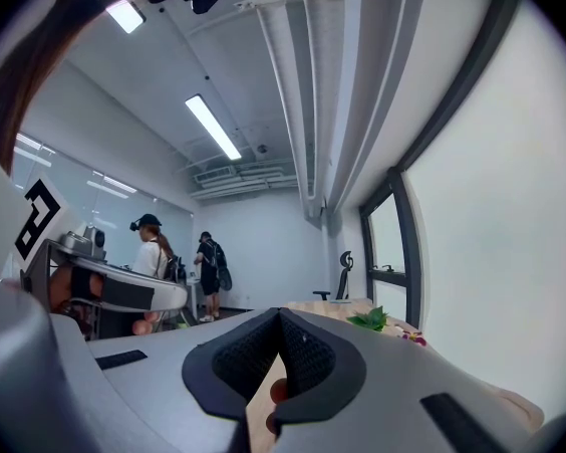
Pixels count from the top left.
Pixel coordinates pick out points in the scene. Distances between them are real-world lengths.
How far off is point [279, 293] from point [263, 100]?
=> About 340 centimeters.
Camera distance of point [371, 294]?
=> About 163 centimeters.
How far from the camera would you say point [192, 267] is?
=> About 324 centimeters.
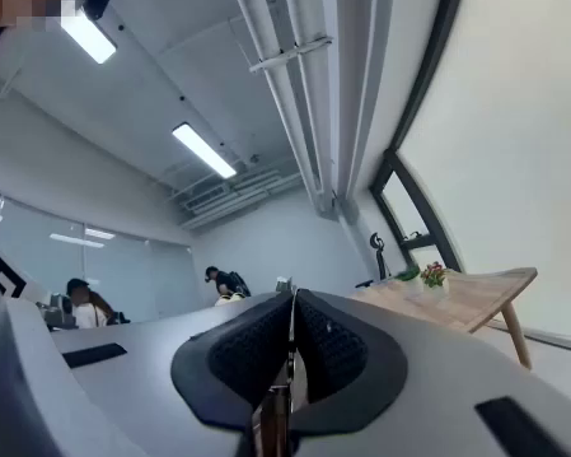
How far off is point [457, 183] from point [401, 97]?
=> About 69 centimeters.
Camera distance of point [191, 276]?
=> About 367 centimeters.
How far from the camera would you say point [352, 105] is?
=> About 119 centimeters.
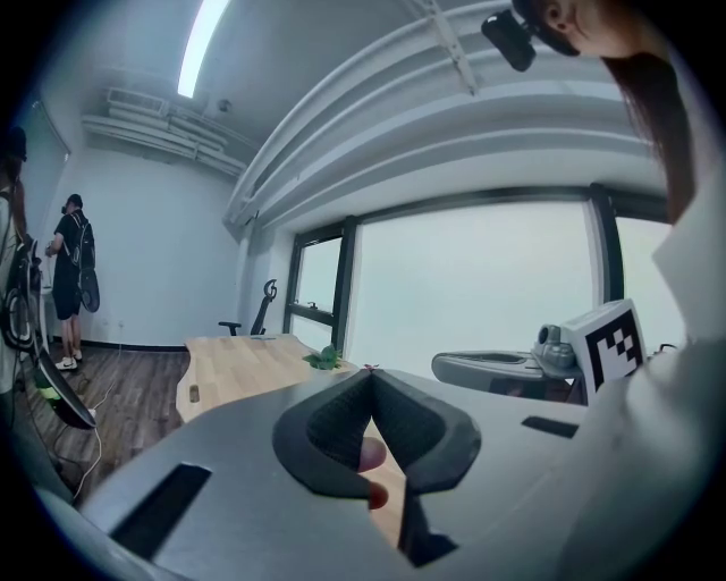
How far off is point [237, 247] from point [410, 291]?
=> About 265 centimeters.
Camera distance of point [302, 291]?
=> About 188 centimeters.
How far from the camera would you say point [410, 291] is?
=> About 113 centimeters.
